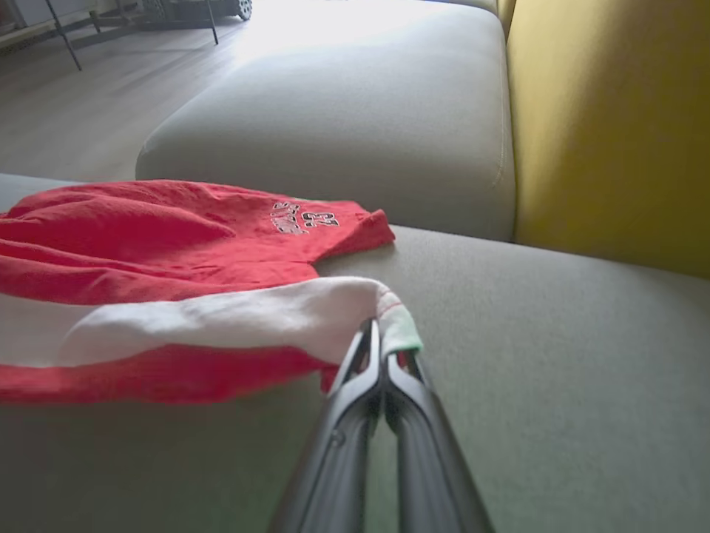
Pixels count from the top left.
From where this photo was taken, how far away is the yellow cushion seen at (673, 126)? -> It's 32.0 cm away.
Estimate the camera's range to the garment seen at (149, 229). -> 28.8 cm, roughly.
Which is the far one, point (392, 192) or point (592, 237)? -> Looks like point (392, 192).
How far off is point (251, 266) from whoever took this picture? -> The camera is 27.1 cm from point (251, 266).
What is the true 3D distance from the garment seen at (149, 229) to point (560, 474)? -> That's roughly 31.8 cm.
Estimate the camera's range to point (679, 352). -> Somewhere near 23.1 cm.
